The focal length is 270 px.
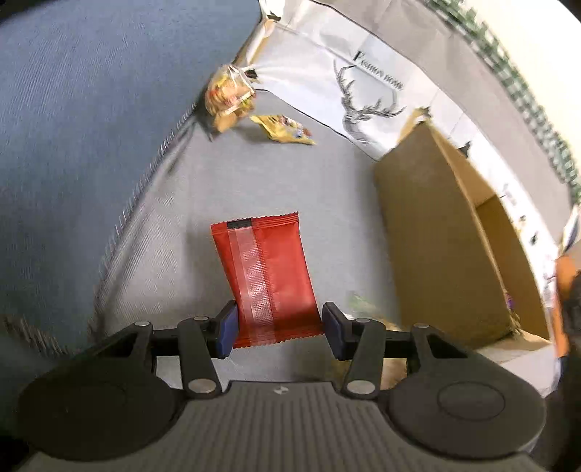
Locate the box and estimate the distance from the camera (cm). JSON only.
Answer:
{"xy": [436, 236], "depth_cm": 27.6}

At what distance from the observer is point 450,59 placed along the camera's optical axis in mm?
436

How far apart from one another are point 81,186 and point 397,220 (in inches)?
14.12

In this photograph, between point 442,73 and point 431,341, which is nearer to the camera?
point 431,341

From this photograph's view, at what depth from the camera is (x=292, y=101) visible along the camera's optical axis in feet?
1.412

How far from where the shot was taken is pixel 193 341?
0.082 metres

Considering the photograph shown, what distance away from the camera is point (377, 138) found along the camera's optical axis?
53.5 cm

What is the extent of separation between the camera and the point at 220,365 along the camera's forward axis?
0.564 feet

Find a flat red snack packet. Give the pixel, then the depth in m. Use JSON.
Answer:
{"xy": [269, 276], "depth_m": 0.154}

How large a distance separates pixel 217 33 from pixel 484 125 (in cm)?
72.0

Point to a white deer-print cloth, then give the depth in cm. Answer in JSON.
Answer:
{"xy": [363, 91], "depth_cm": 50.6}

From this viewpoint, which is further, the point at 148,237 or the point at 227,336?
the point at 148,237

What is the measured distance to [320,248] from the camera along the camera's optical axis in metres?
0.278

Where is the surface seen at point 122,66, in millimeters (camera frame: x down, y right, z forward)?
(-76, -68, 82)

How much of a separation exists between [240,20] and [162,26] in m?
0.208

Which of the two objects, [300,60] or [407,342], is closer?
[407,342]

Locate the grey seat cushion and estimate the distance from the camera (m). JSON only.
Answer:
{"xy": [254, 182], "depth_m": 0.282}

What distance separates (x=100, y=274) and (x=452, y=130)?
0.748 m

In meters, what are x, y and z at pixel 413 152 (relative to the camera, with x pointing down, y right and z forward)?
(-0.137, 0.199, 0.358)

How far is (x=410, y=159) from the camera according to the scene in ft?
1.184

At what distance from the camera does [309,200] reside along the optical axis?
1.014 feet

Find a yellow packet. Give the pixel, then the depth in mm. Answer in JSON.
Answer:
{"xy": [283, 129], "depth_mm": 305}
